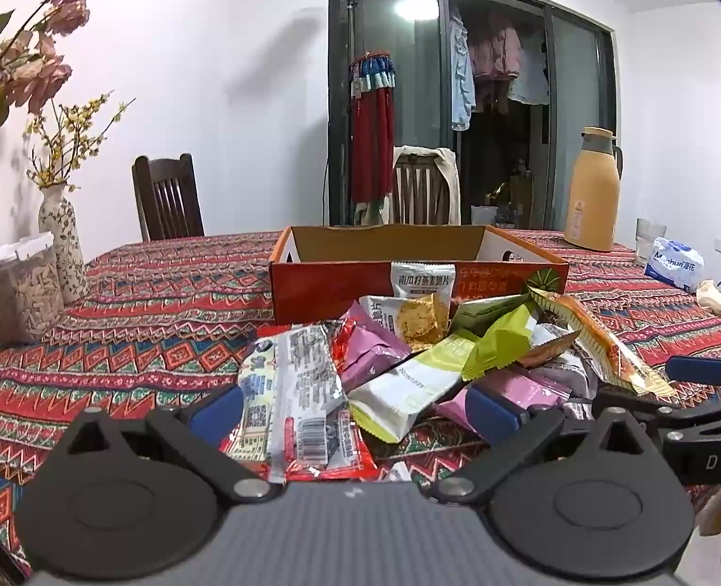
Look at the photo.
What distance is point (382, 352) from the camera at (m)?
0.25
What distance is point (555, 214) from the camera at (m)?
2.37
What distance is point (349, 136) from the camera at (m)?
1.68
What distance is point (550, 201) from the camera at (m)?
2.34
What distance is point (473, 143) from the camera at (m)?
3.47
